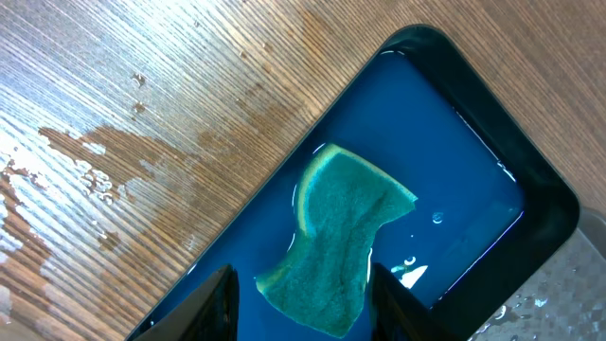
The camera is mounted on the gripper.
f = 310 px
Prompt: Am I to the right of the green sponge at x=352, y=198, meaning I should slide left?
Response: No

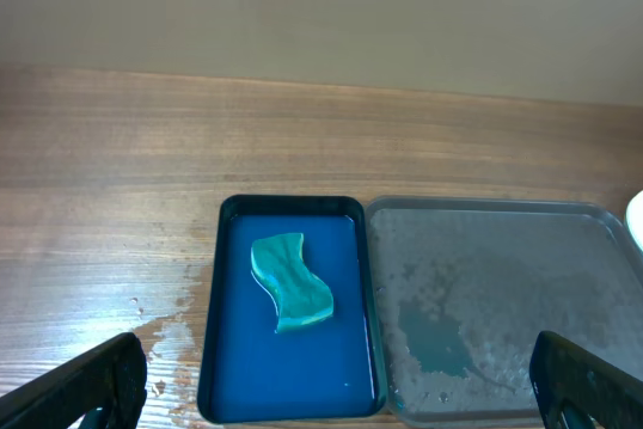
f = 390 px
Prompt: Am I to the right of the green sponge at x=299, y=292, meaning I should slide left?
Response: Yes

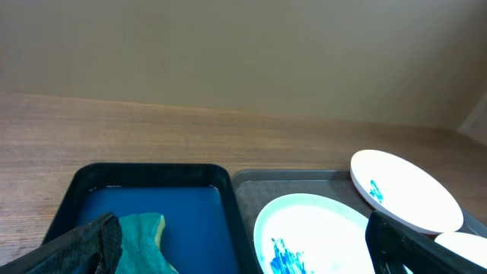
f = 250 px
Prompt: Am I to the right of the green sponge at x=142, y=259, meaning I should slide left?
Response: Yes

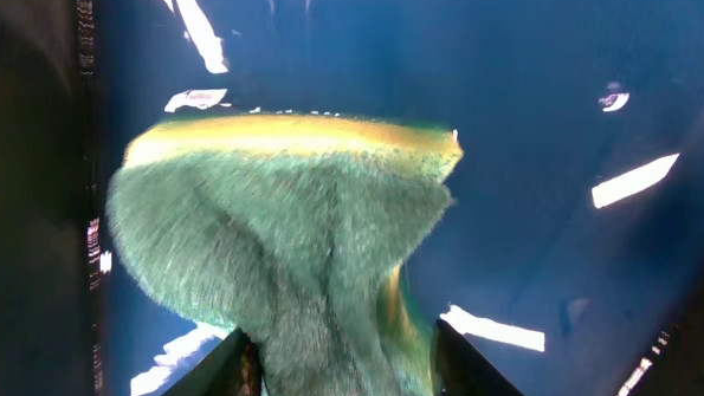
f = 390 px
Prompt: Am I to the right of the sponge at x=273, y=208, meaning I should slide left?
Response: Yes

